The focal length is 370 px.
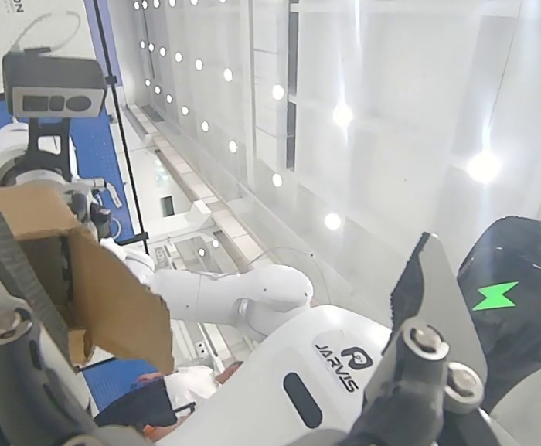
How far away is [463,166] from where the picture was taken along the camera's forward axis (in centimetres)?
431.3

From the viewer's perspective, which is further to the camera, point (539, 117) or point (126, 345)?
point (539, 117)

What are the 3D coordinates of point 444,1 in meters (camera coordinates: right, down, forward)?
(1.818, -2.309, 3.941)

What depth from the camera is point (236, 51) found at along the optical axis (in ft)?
21.30

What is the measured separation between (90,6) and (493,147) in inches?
158.33

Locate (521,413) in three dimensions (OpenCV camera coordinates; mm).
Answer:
(2764, 2092, 4255)

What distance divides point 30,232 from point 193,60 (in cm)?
820.3

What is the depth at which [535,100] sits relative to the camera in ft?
12.09

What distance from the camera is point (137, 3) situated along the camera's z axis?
7363 mm

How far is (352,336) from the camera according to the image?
0.47 m

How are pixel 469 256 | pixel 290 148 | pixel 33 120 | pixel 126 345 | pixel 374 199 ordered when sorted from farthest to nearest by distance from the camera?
pixel 290 148 → pixel 374 199 → pixel 469 256 → pixel 33 120 → pixel 126 345

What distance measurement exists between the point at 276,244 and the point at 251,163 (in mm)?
1583

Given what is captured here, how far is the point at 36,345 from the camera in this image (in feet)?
0.24

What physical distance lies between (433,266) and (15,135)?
40.9cm

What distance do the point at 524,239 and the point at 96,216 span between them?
1.719 feet

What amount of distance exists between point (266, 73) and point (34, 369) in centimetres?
657.4

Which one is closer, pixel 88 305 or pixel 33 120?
pixel 88 305

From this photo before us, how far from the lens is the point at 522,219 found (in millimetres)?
521

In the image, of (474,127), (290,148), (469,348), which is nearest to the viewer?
(469,348)

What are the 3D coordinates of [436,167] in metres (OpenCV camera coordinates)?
(1.928, -0.651, 4.521)

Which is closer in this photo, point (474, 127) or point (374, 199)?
point (474, 127)

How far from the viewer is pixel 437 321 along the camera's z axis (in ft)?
0.31

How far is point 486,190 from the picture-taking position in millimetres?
4223
